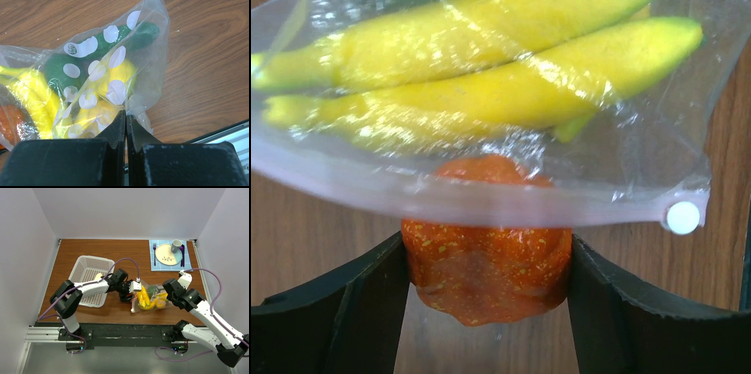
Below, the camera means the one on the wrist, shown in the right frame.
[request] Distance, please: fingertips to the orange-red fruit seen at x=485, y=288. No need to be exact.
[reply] 0.03 m
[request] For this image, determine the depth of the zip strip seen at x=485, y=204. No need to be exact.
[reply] 0.11 m
